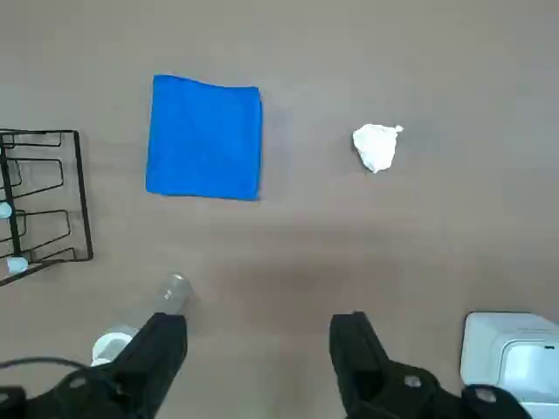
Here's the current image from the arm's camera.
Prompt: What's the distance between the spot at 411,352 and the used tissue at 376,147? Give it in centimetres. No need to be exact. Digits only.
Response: 39

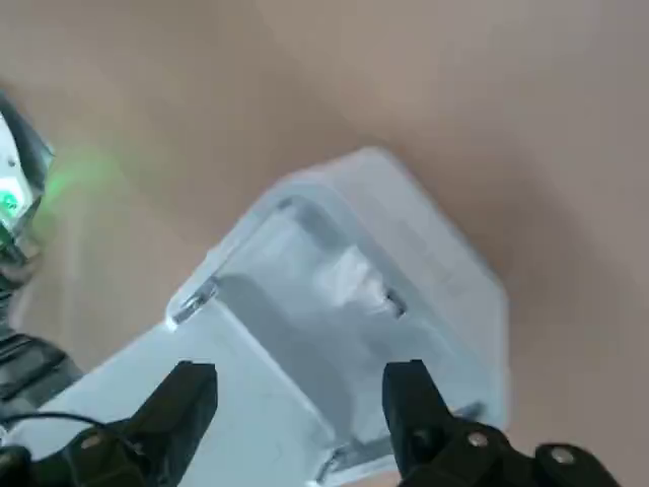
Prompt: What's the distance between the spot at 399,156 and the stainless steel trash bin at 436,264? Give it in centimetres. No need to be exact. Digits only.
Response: 9

